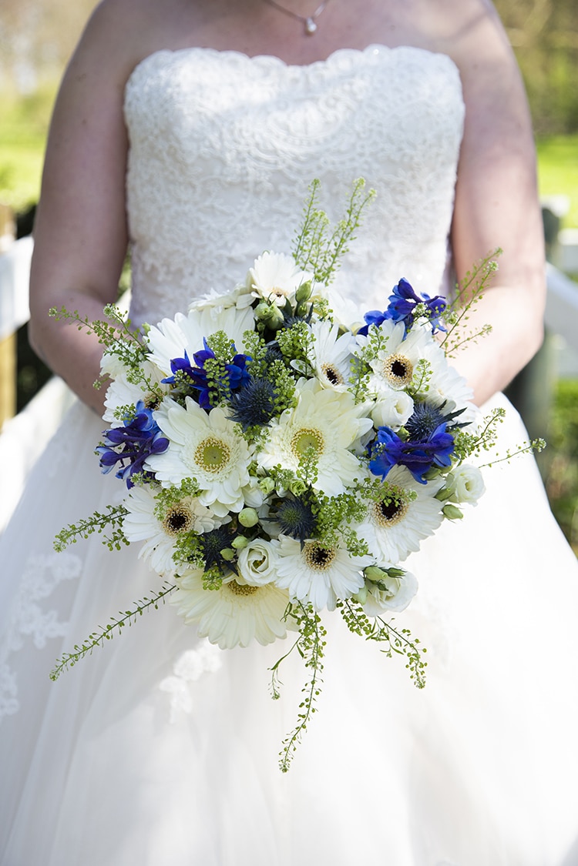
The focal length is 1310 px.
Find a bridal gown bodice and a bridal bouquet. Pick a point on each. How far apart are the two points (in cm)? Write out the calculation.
Bridal gown bodice: pixel (271, 158), depth ≈ 143.8 cm
Bridal bouquet: pixel (286, 454), depth ≈ 103.4 cm
Difference in the image plane ≈ 32.0 cm
Depth difference = 143.8 − 103.4 = 40.4 cm
Distance = √(difference in the image plane² + depth difference²) = √(32.0² + 40.4²) = 51.5 cm
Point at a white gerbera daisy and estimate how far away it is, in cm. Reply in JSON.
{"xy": [231, 610], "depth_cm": 108.9}
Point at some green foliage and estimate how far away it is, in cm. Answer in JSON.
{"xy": [313, 664], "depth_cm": 105.9}
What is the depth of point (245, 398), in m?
1.03
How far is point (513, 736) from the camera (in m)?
1.25
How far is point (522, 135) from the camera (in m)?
1.48
